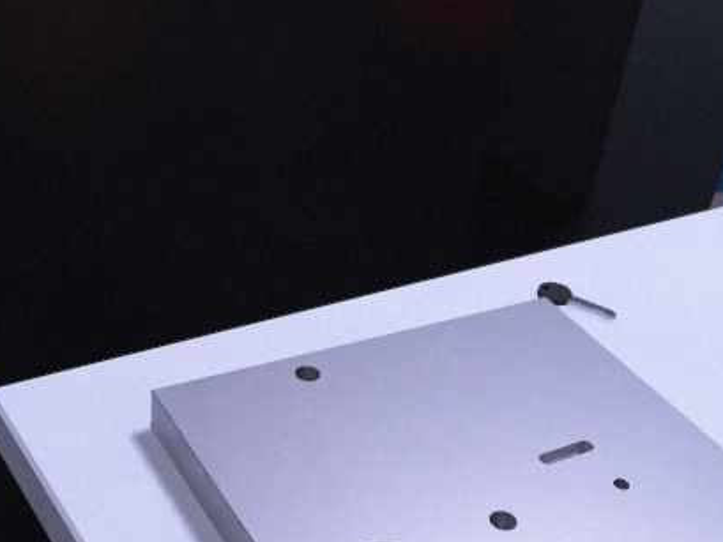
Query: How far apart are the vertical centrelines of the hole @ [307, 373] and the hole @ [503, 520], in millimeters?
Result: approximately 115 mm
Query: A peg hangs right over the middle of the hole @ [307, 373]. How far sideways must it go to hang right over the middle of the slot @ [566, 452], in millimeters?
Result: approximately 118 mm
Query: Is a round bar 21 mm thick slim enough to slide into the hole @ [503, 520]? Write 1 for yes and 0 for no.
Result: 0
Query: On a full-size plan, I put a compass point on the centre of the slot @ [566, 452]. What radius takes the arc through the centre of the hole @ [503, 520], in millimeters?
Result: approximately 55 mm
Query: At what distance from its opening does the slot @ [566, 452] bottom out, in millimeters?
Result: approximately 6 mm
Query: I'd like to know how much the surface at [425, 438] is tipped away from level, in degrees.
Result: approximately 0 deg
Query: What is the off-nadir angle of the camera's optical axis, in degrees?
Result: approximately 59 deg
